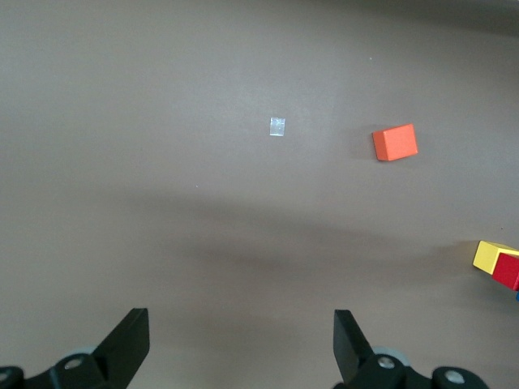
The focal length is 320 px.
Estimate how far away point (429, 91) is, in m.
0.533
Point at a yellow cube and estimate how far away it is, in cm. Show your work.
Location: (485, 259)
Opposite edges: (490, 273), (500, 244)
Apparent size = √((500 - 490)² + (273 - 244)²) = 31 px
True size ≈ 5.4 cm
Distance = focal length × true size / apparent size = 320 × 5.4 / 31 = 55.7 cm
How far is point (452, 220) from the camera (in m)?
0.571
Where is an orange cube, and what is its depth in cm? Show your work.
Location: (395, 143)
Opposite edges: (392, 128), (399, 158)
Apparent size = √((399 - 392)² + (158 - 128)²) = 31 px
True size ≈ 4.9 cm
Distance = focal length × true size / apparent size = 320 × 4.9 / 31 = 50.6 cm
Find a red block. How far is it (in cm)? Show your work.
Location: (505, 273)
Opposite edges: (505, 254), (505, 284)
Apparent size = 284 - 254 = 30 px
True size ≈ 5.0 cm
Distance = focal length × true size / apparent size = 320 × 5.0 / 30 = 53.3 cm
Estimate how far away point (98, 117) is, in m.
0.527
